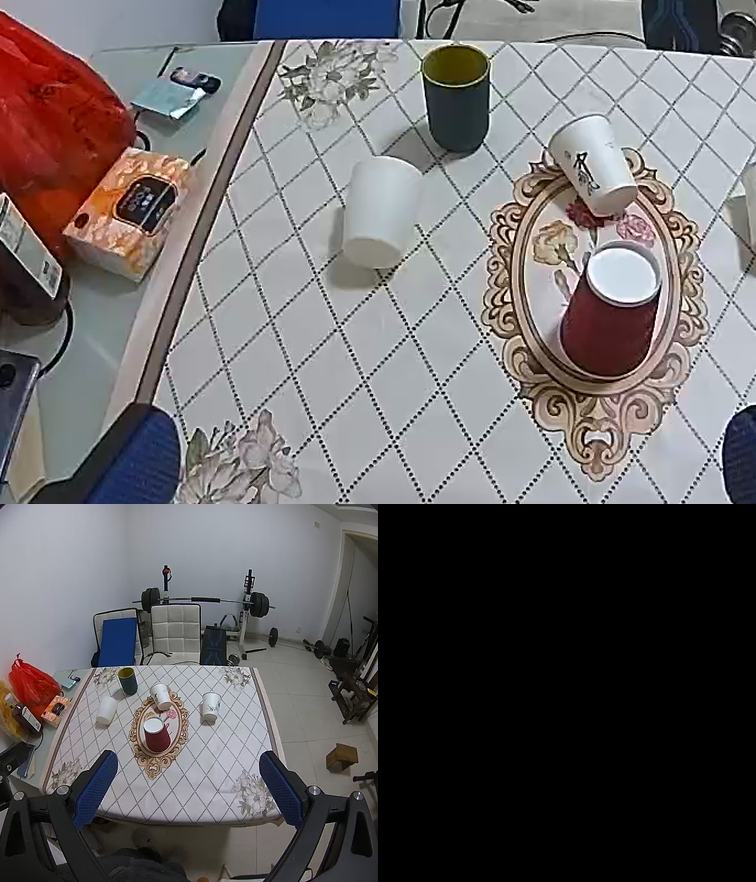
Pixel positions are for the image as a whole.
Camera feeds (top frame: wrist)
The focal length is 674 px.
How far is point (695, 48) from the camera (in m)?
1.78
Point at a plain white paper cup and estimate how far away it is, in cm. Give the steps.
Pixel: (380, 213)
Opposite edges: (373, 271), (387, 155)
Apparent size = sqrt((387 - 373)^2 + (271 - 155)^2) = 117 px
Real size ≈ 11.3 cm
Distance = focal length * real size / apparent size = 674 * 11.3 / 117 = 65.1 cm
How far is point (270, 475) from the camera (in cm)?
52.8
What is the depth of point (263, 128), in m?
0.80
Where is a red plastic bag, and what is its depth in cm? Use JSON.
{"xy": [14, 104], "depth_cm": 61.4}
